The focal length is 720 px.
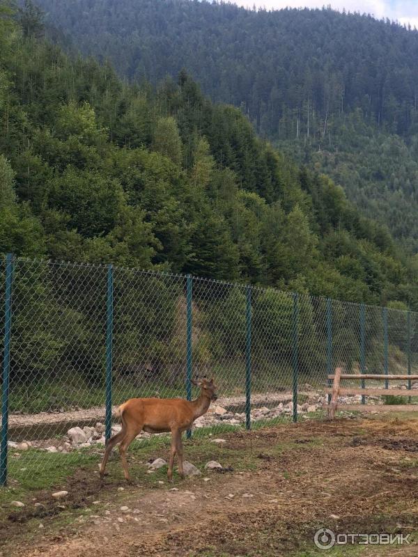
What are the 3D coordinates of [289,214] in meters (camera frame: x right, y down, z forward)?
(7.90, -6.33, 70.56)

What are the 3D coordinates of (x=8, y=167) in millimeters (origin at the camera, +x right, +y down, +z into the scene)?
(-9662, -5360, 34656)

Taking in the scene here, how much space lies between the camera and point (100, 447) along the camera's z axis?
1177cm

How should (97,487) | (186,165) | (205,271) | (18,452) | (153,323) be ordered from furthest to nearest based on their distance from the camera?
(186,165) → (205,271) → (153,323) → (18,452) → (97,487)

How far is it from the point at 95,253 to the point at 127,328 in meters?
15.8

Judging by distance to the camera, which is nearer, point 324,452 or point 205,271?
point 324,452

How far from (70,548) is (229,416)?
12.1 m

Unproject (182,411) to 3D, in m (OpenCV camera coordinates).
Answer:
(-0.33, 1.69, 9.09)

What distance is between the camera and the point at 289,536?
6.62 meters

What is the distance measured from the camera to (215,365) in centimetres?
2066

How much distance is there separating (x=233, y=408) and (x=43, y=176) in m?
23.1

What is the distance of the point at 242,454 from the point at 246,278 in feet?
127

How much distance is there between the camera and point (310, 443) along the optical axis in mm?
12078

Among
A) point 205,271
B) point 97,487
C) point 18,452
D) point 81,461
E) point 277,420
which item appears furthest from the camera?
point 205,271

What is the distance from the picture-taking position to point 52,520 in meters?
6.93

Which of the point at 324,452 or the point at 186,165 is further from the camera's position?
the point at 186,165

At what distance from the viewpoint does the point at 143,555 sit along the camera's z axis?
5.98 meters

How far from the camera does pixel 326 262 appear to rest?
70.9 m

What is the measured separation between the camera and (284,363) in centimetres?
2128

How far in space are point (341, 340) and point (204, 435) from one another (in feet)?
48.3

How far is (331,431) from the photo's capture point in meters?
13.8

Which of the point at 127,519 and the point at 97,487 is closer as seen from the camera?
the point at 127,519

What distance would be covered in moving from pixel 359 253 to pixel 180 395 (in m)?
60.0
